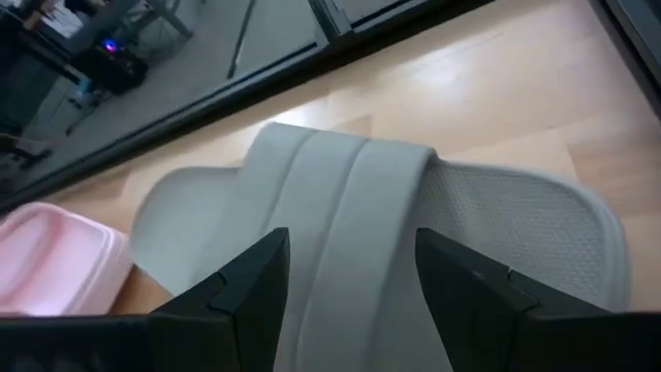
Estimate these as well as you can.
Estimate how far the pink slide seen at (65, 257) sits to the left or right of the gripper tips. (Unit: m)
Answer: 0.242 metres left
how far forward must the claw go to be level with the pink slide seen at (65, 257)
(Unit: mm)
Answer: 155 millimetres
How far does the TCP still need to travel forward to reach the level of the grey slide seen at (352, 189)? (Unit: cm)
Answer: 0.8 centimetres
